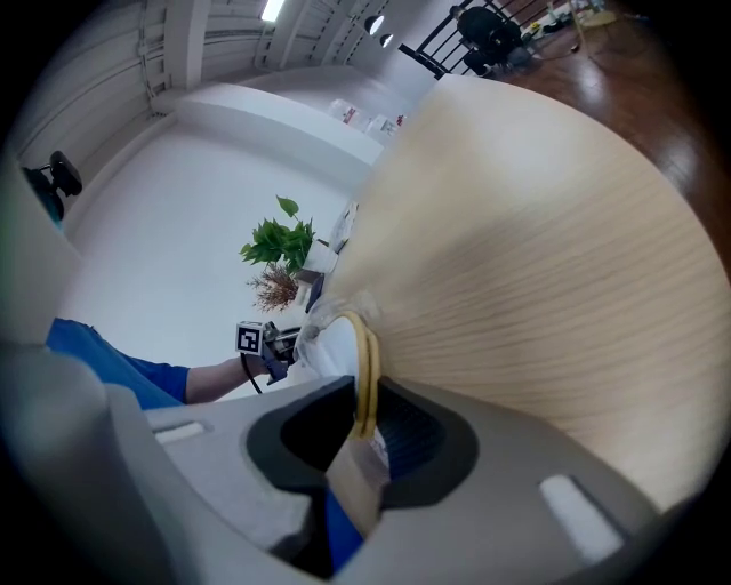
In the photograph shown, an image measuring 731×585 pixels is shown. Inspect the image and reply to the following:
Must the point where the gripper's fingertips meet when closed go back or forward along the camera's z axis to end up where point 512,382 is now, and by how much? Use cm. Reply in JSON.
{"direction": "back", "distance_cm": 3.7}

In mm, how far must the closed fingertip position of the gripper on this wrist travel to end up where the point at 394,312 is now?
96

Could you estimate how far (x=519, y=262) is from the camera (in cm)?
8.6

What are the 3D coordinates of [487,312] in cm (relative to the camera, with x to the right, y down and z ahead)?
(7.7, 1.4, 9.8)

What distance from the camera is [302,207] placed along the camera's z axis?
3.494ft

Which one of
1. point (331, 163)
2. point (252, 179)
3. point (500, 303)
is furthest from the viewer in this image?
point (331, 163)

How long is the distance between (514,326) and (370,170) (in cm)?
82.2

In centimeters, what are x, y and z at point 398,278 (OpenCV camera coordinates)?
(3.7, -1.5, 20.7)

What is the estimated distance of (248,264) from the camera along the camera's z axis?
31.78 inches

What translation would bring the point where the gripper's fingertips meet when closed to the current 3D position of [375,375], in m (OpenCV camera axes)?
(0.012, 0.000, -0.005)

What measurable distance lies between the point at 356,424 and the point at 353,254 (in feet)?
1.224

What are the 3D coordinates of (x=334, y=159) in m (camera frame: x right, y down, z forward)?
(-0.254, -1.000, 1.114)

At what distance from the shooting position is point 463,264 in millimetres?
128

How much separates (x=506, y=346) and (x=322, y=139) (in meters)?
1.497

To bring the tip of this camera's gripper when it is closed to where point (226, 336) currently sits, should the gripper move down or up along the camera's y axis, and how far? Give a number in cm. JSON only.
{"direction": "down", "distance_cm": 16.4}

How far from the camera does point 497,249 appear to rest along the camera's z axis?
10.3cm

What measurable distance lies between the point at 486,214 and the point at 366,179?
2.331 feet

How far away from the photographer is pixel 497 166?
0.114 meters

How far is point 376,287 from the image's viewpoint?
25.0cm

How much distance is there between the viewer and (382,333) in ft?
0.645

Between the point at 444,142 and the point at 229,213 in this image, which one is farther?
the point at 229,213

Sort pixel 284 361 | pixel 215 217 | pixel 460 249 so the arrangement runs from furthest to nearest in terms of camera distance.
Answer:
pixel 215 217
pixel 284 361
pixel 460 249

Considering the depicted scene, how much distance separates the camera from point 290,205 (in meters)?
0.464

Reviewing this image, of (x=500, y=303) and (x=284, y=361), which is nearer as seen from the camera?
(x=500, y=303)

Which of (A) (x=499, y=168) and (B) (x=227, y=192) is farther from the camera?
(B) (x=227, y=192)

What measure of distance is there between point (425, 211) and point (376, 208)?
0.219m

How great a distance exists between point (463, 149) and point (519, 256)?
17.5cm
